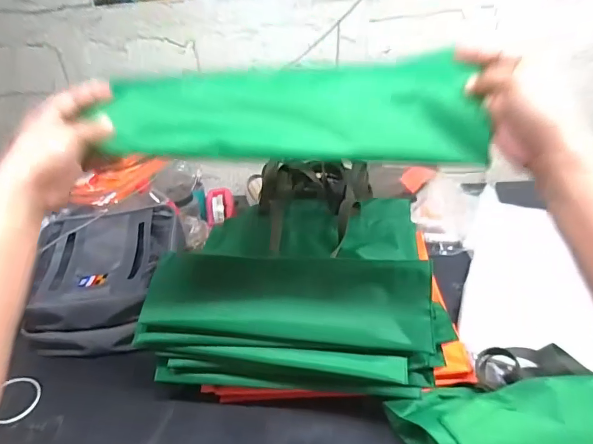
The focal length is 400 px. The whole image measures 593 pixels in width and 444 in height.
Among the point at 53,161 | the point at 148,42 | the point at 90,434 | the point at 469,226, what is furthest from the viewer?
the point at 148,42

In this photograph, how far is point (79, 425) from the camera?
2.003ft

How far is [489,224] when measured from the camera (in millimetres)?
954

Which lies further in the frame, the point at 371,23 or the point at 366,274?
the point at 371,23

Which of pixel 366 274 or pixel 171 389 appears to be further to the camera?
pixel 171 389

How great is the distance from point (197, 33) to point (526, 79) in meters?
0.889

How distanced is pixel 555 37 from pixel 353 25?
1.674 feet

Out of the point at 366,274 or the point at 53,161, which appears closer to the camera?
the point at 53,161

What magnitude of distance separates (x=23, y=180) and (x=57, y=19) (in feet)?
3.471

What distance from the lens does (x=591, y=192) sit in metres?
0.254

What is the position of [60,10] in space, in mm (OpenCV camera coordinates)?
(-636, -573, 1073)

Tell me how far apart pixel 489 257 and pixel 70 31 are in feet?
3.991

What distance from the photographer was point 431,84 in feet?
1.118

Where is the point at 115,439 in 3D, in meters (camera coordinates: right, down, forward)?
(-0.267, 0.320, 0.586)

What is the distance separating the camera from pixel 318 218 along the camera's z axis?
84.3cm

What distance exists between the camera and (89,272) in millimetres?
723

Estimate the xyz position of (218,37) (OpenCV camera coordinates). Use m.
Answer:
(-0.212, -0.504, 1.083)

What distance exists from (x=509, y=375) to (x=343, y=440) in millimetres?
262

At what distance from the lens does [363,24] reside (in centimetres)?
104.3

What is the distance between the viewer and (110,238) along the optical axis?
0.776 meters

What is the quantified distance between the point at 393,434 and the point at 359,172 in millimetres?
510

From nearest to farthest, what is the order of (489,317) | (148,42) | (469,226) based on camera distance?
1. (489,317)
2. (469,226)
3. (148,42)

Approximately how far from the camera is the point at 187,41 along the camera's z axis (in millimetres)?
1097
